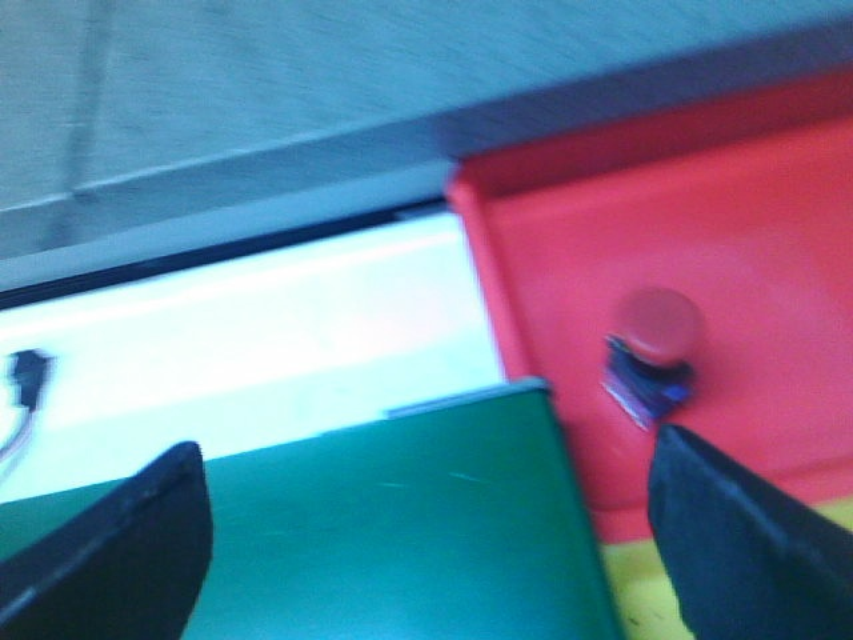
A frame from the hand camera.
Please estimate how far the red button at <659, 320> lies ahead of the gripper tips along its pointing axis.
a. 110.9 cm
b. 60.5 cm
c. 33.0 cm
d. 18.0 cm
d. 18.0 cm
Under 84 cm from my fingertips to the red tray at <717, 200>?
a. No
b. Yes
b. Yes
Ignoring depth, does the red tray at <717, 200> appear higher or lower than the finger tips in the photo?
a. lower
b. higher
b. higher
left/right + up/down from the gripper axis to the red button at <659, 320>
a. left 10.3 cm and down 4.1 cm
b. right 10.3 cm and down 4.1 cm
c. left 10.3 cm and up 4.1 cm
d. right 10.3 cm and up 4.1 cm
b. right 10.3 cm and down 4.1 cm
